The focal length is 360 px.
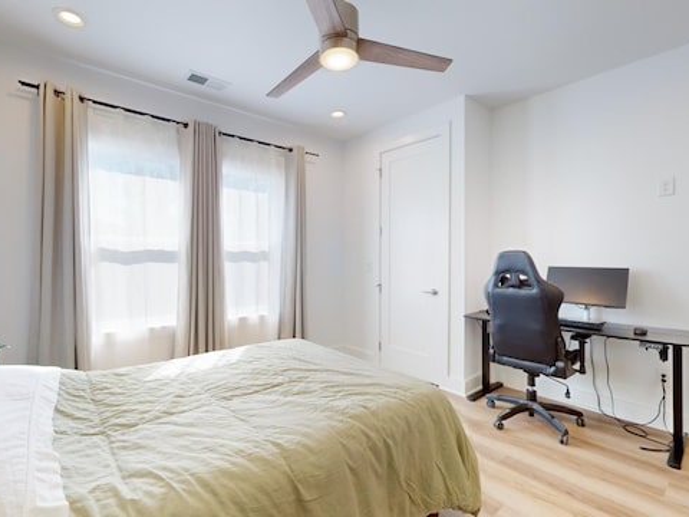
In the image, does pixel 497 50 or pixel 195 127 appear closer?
pixel 497 50

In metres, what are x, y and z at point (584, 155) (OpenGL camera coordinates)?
(1.94, 0.84, -3.00)

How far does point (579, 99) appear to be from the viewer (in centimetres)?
302

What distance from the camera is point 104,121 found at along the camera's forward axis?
258cm

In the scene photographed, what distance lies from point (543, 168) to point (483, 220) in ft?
2.13

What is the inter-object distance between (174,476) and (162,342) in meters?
2.26

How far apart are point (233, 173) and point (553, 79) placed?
2.84 m

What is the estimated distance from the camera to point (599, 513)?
177 centimetres

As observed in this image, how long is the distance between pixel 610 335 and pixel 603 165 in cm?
135

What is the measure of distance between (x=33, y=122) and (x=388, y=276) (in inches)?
129

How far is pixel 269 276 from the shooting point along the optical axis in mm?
3603

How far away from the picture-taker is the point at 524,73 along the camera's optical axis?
2855 mm

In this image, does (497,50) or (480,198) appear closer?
(497,50)

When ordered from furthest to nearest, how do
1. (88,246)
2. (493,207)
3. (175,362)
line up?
(493,207) > (88,246) > (175,362)

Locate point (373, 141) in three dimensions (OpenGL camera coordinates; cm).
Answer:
(32, 133, -408)

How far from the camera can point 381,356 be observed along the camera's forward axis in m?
4.03

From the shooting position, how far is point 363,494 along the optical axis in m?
1.17

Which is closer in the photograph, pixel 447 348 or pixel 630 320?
pixel 630 320

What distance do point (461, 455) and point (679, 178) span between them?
2515mm

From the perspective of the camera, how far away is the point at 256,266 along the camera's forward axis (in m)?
3.51

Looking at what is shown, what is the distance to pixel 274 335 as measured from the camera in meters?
3.61

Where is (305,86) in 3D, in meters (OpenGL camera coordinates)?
(-0.34, 1.44, -2.97)

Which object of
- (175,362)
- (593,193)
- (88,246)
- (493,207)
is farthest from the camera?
(493,207)
